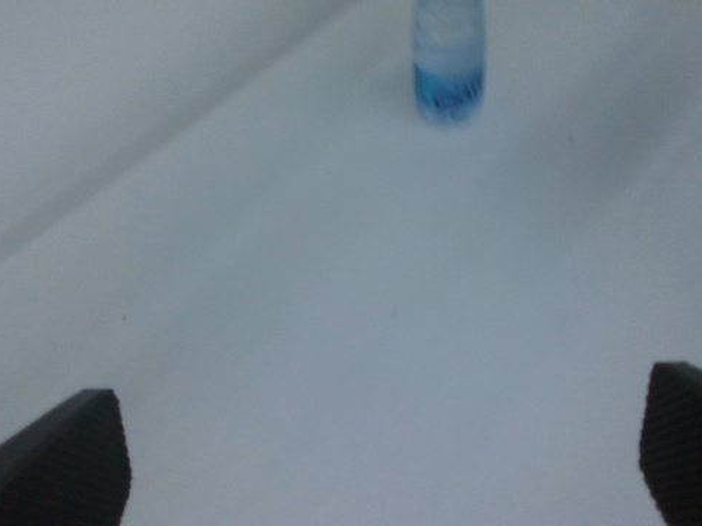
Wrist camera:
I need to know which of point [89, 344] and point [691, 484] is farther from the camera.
point [89, 344]
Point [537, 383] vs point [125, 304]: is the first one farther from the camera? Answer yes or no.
no
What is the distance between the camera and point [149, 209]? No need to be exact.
60cm
